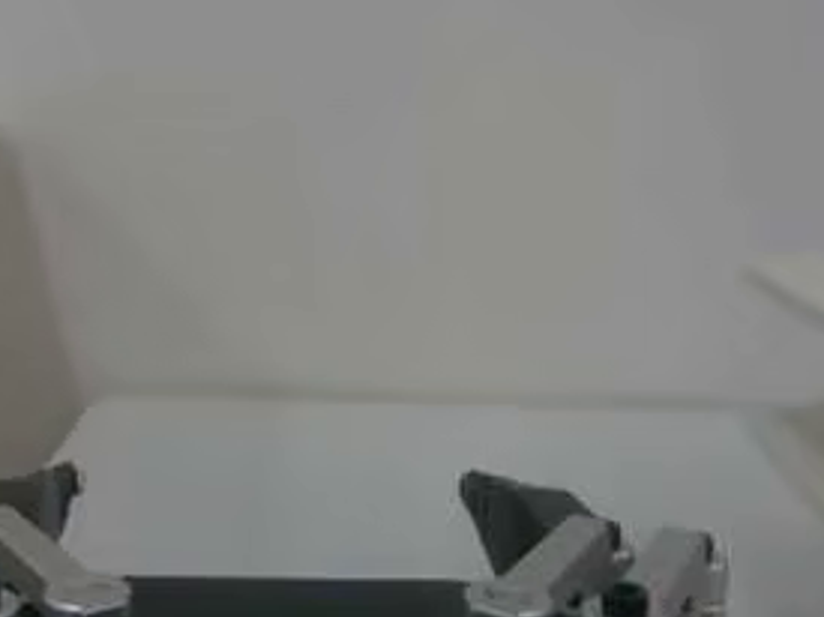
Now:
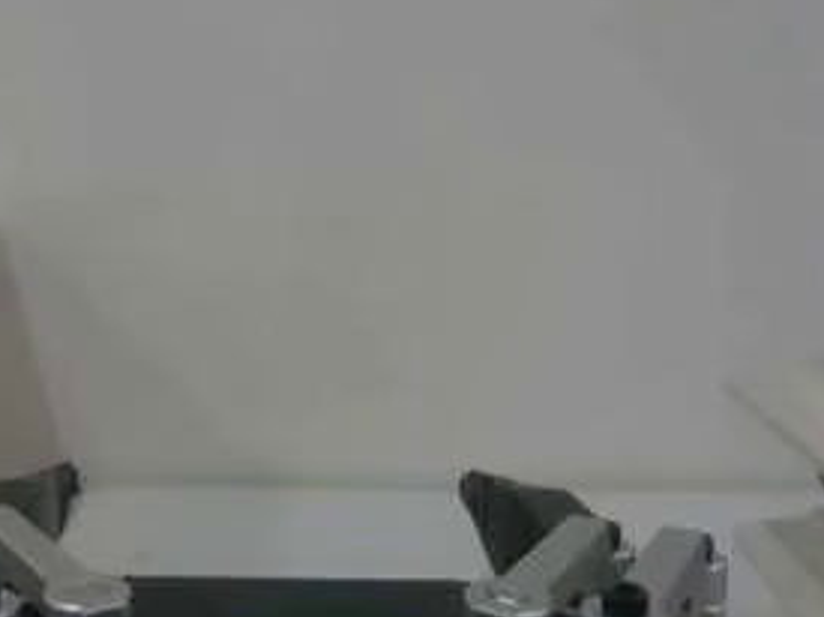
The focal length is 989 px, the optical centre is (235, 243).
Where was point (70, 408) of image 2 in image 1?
[78, 315]
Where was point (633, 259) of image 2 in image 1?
[649, 174]
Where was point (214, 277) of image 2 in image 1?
[225, 185]
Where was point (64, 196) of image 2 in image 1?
[75, 100]
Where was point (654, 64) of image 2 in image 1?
out of view
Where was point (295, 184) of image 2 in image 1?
[309, 92]
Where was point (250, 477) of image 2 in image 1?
[256, 387]
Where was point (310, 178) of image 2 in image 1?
[324, 86]
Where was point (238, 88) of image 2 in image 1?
out of view
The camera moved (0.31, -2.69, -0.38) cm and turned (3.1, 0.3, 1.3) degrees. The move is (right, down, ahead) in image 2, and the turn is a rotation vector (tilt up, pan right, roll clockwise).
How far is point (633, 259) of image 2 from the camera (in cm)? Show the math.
Same point in image 1: (649, 174)
Lens distortion: small
Without the rotation = (649, 174) rotated by (-3.1, -0.3, -1.3) degrees = (641, 218)
Parallax in y = 218 − 259 = -41 px
Pixels from centre = 218 − 243 = -25 px
Depth = (focal length × move down − pixels from centre × move ahead) / parallax = (989 × (-2.69) − (-25) × (-0.38)) / (-41) = (-2660.41 − 9.5) / (-41) = -2669.91 / (-41) = 65.1 cm
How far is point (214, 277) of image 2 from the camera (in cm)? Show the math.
Same point in image 1: (225, 185)
Lens distortion: small
Without the rotation = (225, 185) rotated by (-3.1, -0.3, -1.3) degrees = (219, 239)
Parallax in y = 239 − 277 = -38 px
Pixels from centre = 239 − 243 = -4 px
Depth = (focal length × move down − pixels from centre × move ahead) / parallax = (989 × (-2.69) − (-4) × (-0.38)) / (-38) = (-2660.41 − 1.52) / (-38) = -2661.93 / (-38) = 70.1 cm
